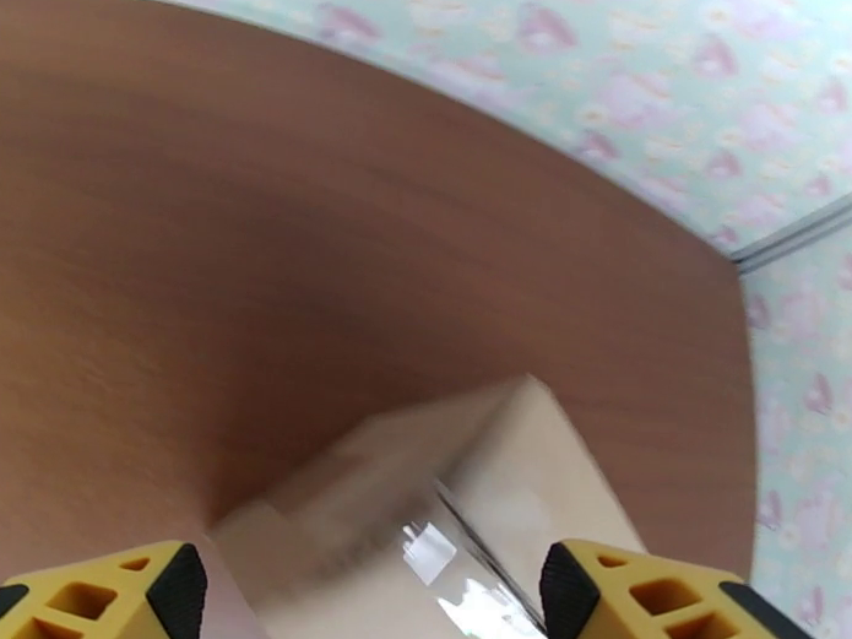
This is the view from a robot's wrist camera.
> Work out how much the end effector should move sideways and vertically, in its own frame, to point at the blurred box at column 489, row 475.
Shift 3.6 cm right and 4.3 cm down.
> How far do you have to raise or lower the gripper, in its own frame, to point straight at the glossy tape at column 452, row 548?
Move the gripper 5.9 cm down.
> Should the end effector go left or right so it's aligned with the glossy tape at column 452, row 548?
It's right for the glossy tape at column 452, row 548.
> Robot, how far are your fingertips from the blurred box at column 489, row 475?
Approximately 8.5 cm.
